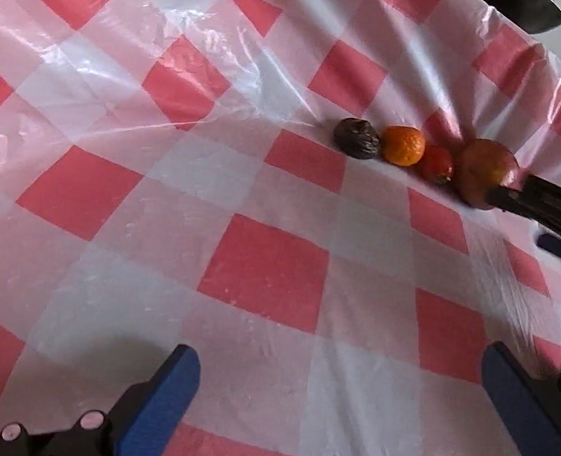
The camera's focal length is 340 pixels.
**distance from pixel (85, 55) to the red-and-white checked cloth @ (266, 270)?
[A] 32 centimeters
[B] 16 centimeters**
B

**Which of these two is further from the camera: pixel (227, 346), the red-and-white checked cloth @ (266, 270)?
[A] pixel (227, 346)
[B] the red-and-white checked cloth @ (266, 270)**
B

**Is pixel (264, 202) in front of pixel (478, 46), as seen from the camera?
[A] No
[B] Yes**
B

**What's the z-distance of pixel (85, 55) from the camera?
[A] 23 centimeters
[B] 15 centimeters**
B

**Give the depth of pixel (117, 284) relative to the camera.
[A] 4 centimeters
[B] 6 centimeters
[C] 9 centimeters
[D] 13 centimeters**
D

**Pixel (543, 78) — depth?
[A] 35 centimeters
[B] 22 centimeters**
B

